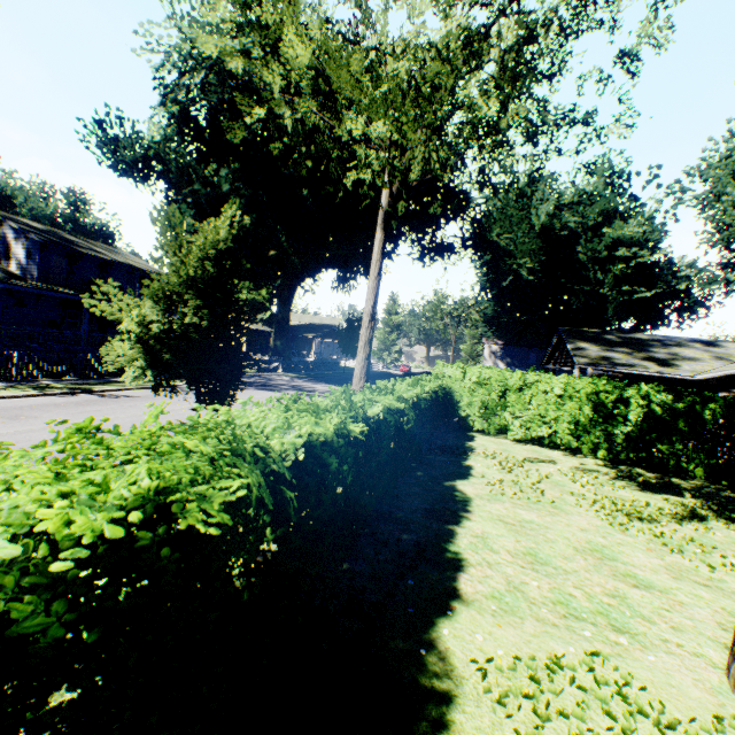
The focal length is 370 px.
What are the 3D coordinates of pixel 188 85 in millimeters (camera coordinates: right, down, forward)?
(-11450, -18077, 23562)

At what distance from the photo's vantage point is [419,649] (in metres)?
3.79

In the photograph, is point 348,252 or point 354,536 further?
point 348,252

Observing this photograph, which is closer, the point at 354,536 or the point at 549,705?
the point at 549,705

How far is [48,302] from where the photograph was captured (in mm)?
26859

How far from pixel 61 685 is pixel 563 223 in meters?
43.9

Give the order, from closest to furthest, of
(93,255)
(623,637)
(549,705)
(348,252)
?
(549,705)
(623,637)
(93,255)
(348,252)

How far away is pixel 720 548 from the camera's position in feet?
23.4

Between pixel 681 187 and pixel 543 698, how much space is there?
29.8m

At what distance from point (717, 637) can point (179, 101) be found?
32439 mm

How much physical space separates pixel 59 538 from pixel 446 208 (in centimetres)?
3975

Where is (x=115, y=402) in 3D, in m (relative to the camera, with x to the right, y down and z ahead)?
(-9.56, 1.33, 13.94)

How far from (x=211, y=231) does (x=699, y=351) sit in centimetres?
2252

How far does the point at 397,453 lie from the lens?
7570 mm

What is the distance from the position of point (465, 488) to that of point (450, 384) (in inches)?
323

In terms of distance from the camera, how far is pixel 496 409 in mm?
15547

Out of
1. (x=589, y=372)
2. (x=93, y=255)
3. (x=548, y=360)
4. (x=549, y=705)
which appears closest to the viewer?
(x=549, y=705)

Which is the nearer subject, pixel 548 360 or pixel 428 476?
pixel 428 476

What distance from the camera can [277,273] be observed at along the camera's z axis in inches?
1676

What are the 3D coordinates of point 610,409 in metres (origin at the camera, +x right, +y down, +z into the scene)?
(8.76, 1.51, 13.25)

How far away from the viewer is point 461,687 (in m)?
3.40

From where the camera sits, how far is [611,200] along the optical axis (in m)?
36.4

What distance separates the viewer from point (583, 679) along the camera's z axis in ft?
12.0
